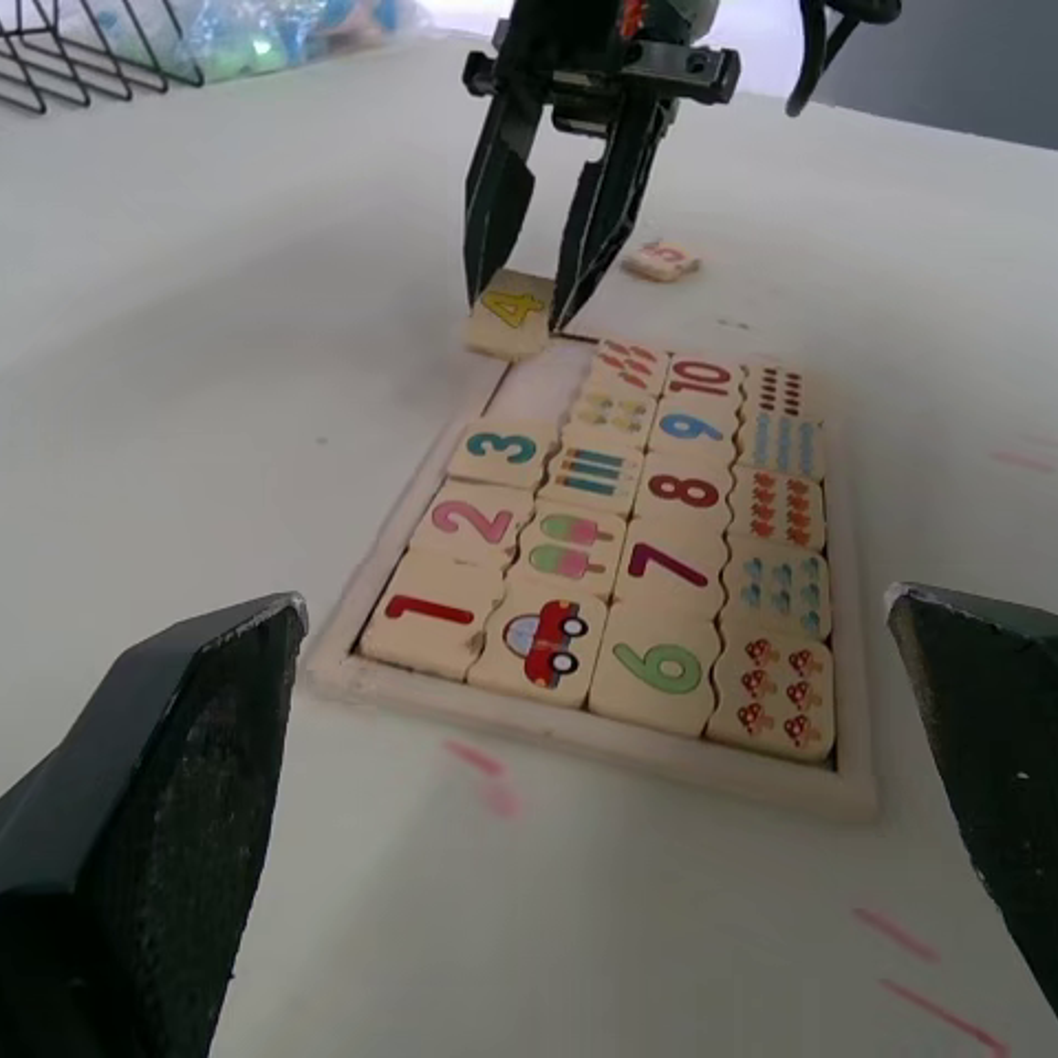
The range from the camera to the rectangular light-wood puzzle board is 23 cm.
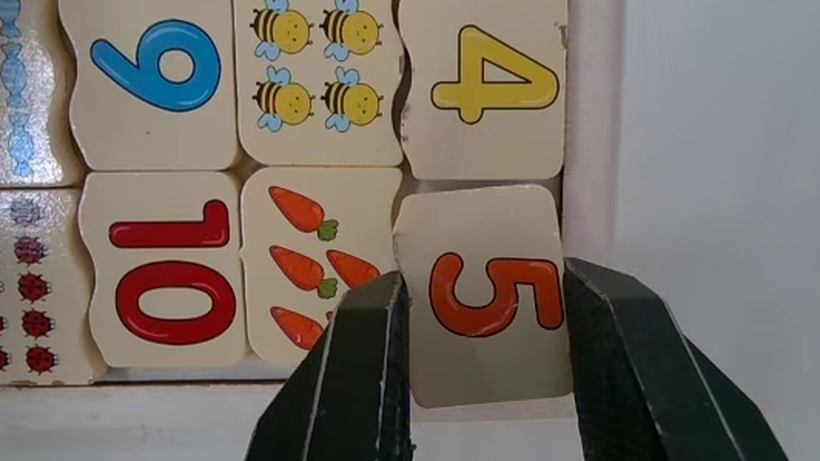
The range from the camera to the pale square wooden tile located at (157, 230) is 10 cm.
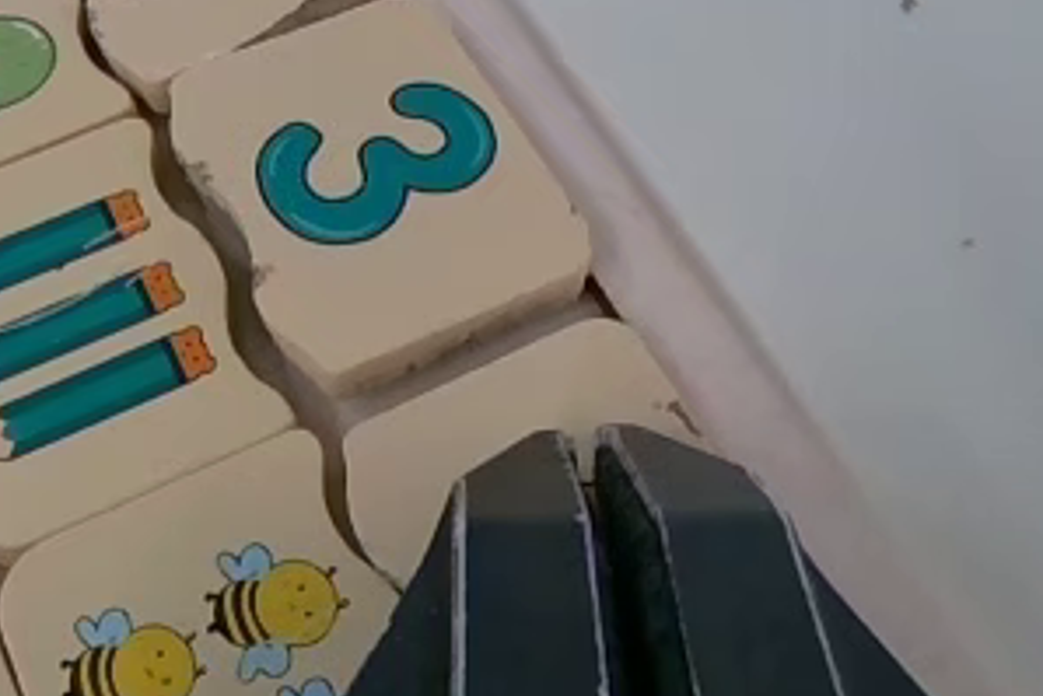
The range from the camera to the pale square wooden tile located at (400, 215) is 12 cm.
